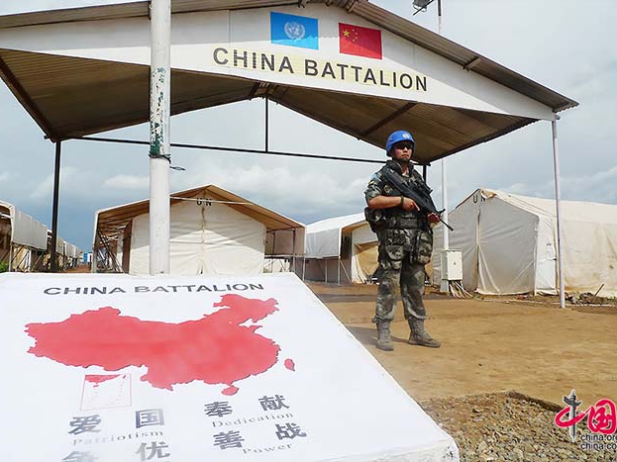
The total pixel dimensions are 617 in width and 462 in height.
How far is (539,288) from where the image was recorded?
11.6 meters

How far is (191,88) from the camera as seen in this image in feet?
24.5

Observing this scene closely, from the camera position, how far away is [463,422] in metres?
2.27

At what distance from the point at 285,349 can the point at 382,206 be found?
2.06 meters

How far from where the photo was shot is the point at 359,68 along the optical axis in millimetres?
5944

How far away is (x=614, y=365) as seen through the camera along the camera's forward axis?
11.5ft

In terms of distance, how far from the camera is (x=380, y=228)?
374 centimetres

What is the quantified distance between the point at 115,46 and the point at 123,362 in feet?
13.9

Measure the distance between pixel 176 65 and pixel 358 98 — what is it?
3.40m

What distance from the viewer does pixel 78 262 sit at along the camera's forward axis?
50.5 meters

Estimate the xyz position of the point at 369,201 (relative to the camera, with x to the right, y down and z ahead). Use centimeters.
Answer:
(47, -23, 355)

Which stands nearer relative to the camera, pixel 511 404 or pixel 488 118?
pixel 511 404

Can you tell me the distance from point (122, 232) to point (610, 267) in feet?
50.9

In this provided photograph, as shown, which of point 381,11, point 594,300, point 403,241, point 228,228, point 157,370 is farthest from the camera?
point 228,228

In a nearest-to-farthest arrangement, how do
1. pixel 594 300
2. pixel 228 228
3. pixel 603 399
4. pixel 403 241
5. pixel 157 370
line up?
pixel 157 370 < pixel 603 399 < pixel 403 241 < pixel 594 300 < pixel 228 228

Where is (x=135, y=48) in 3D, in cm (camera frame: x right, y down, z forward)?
(-179, -189, 480)

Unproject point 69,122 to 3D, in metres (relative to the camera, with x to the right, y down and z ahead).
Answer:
(-3.83, -1.75, 7.44)

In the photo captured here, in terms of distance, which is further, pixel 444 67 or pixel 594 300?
pixel 594 300

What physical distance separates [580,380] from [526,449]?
1.29 meters

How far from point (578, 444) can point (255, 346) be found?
60.4 inches

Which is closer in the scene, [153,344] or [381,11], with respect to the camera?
[153,344]

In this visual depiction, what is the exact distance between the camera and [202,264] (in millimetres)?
12793

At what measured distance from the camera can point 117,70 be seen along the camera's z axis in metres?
5.73
